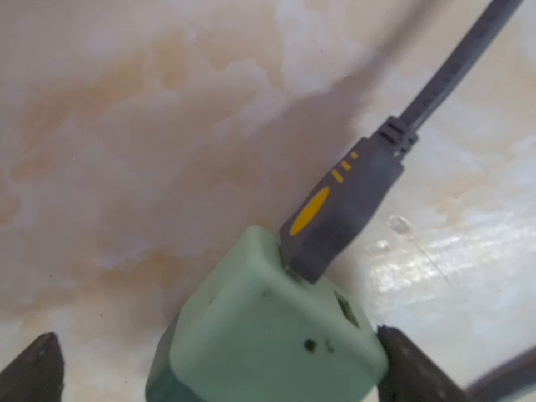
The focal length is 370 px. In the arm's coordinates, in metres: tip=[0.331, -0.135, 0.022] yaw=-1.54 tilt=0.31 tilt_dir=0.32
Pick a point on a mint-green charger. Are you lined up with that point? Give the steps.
Mint-green charger: pixel (269, 356)
Spot straight below the gripper: (213, 356)
Error right in the picture ≈ 0.012 m
Error up in the picture ≈ 0.013 m
Picture right, in the arm's axes = (cos(yaw), sin(yaw)) = (cos(-1.54), sin(-1.54)) = (0.031, -1.000)
Picture up, in the arm's axes = (-sin(yaw), cos(yaw)) = (1.000, 0.031)
Move = error right × picture right + error up × picture up = 0.012 × (0.031, -1.000) + 0.013 × (1.000, 0.031) = (0.013, -0.012) m
New position = tip + move = (0.331, -0.135) + (0.013, -0.012) = (0.344, -0.147) m
Distance to move = √(0.013² + (-0.012)²) = 0.018 m
Lined up (within 0.02 m)? 0.018 < 0.02, so yes
